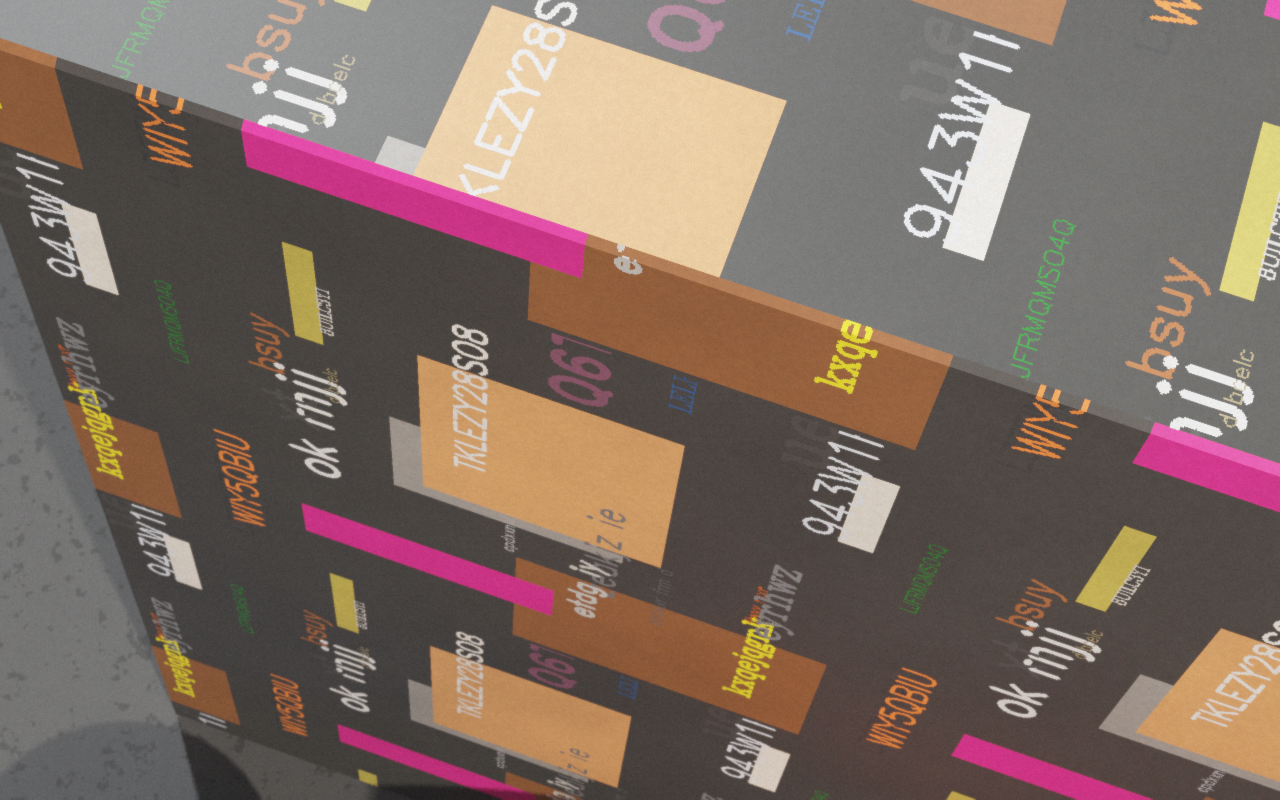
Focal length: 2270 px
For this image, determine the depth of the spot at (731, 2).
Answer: around 221 millimeters
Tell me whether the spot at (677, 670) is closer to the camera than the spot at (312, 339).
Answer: no
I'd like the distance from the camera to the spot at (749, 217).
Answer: around 211 millimeters
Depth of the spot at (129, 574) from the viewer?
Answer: around 337 millimeters
